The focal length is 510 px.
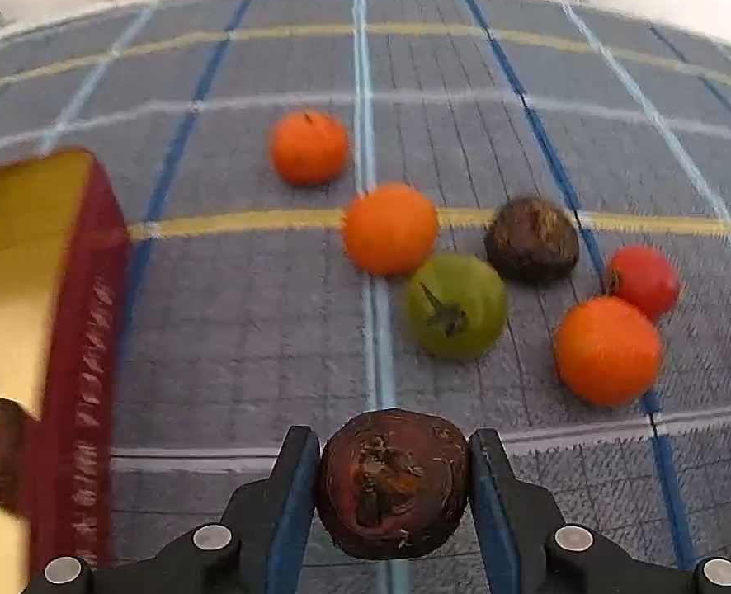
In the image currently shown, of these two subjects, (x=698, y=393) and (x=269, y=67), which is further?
(x=269, y=67)

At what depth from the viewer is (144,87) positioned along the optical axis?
30.5cm

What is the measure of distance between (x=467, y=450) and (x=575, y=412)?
0.258 ft

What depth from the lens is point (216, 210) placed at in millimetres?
229

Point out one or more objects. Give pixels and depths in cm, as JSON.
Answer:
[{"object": "dark brown fruit", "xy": [392, 484], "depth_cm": 9.9}]

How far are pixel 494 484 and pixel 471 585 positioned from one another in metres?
0.067

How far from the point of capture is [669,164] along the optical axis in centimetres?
26.4

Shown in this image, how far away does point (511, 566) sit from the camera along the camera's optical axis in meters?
0.071

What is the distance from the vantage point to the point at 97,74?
1.068ft

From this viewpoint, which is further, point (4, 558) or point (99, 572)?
point (4, 558)

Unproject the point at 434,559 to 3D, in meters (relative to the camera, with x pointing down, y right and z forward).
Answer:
(0.081, 0.021, 0.139)

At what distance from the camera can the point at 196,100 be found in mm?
291

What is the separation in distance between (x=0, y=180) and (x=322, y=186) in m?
0.157

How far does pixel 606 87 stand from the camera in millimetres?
318

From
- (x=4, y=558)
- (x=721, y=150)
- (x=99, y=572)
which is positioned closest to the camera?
(x=99, y=572)

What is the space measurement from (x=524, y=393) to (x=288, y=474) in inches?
4.26

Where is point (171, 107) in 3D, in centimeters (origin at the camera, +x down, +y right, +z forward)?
(-11.9, -12.3, 28.8)

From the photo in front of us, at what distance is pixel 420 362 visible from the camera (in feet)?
0.596
